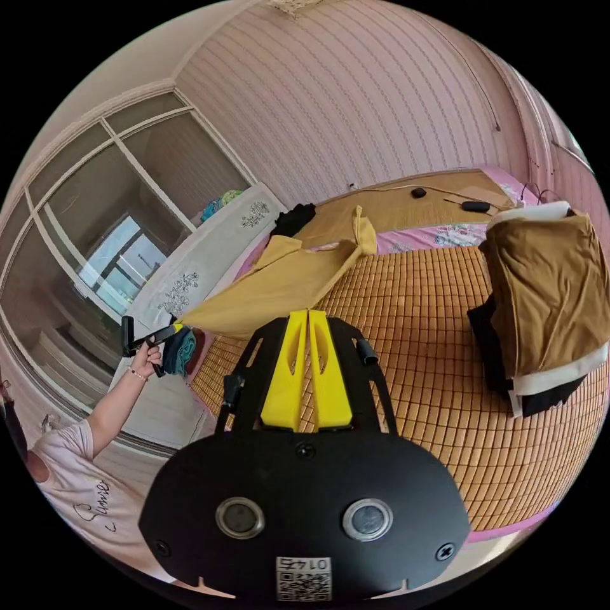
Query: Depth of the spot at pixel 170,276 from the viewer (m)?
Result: 1.02 m.
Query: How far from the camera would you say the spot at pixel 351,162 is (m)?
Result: 1.00 m.
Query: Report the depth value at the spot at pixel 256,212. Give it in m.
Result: 1.42 m.
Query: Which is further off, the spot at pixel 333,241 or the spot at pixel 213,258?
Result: The spot at pixel 213,258.
